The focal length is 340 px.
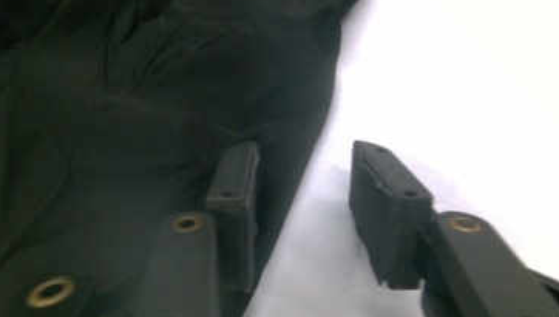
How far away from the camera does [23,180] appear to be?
0.375 ft

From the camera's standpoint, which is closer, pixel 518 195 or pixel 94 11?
pixel 518 195

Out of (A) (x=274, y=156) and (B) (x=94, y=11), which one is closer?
(A) (x=274, y=156)

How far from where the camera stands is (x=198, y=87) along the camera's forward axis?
0.132 m

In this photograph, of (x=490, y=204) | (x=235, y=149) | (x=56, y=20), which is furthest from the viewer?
(x=56, y=20)

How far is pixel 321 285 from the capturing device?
114 millimetres

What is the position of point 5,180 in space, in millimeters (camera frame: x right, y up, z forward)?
(-95, -8, 114)

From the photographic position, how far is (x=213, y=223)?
0.220 ft

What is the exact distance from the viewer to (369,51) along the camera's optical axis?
0.153m

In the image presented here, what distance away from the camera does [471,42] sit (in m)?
0.152

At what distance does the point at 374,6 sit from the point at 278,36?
0.060 metres

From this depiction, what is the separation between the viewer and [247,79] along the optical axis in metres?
0.130

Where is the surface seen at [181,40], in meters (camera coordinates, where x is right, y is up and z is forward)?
(-0.043, 0.052, 0.146)

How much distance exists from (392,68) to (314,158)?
68 mm

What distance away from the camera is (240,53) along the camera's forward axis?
0.447ft

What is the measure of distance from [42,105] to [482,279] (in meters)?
0.155

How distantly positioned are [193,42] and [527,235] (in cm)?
14.8

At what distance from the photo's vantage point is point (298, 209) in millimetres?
106

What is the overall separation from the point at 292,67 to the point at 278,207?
0.057 meters

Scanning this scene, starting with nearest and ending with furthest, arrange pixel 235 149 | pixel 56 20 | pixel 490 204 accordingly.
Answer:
pixel 235 149 → pixel 490 204 → pixel 56 20

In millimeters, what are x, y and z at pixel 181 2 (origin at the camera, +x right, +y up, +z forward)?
(-47, 75, 159)

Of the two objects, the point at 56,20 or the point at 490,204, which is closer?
the point at 490,204

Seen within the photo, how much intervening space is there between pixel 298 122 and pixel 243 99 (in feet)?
0.080
